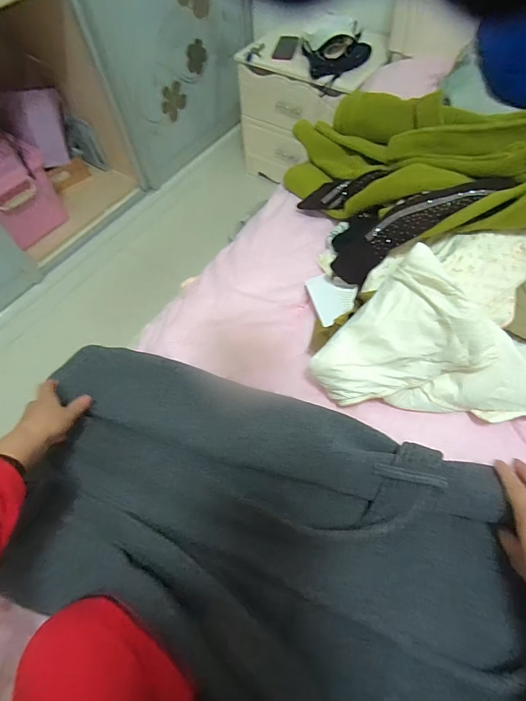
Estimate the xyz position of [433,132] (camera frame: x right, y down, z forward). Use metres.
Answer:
(0.302, -0.387, 0.628)

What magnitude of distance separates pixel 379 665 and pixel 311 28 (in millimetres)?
1521

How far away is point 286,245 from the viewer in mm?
737

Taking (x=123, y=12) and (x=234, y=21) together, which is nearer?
(x=123, y=12)

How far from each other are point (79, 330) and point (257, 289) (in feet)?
3.377

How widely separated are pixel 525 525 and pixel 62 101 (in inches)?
69.13

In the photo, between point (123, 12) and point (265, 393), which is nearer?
point (265, 393)

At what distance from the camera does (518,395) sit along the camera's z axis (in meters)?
0.466

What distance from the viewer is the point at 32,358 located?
1324 mm

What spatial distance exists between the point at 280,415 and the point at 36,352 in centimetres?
120.6

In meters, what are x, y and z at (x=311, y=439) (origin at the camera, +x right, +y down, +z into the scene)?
(0.065, 0.119, 0.474)

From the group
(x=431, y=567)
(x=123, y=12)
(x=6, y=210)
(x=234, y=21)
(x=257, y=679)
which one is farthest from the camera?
(x=234, y=21)

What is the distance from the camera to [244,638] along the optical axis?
1.189 ft

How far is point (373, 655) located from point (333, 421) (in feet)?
0.833

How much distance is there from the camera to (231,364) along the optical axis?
1.985 feet

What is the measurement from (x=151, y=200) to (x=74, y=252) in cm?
37.5

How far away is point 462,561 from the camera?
0.405 meters

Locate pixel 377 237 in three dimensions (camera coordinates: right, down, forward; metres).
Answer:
(0.174, -0.170, 0.535)

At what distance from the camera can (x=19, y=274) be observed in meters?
1.205

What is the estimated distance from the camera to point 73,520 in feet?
1.579

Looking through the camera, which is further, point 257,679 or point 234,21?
point 234,21

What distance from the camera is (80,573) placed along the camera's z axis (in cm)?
44.7

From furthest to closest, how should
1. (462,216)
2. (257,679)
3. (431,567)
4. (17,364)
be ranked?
(17,364)
(462,216)
(431,567)
(257,679)
